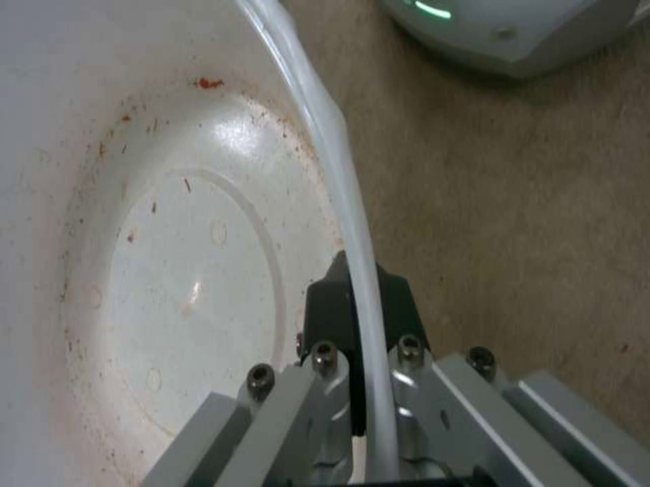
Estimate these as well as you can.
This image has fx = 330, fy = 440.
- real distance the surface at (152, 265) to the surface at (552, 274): 65 cm.
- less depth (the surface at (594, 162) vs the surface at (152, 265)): The surface at (152, 265).
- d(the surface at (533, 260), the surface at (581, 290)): 8 cm.
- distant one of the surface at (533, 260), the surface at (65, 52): The surface at (533, 260).
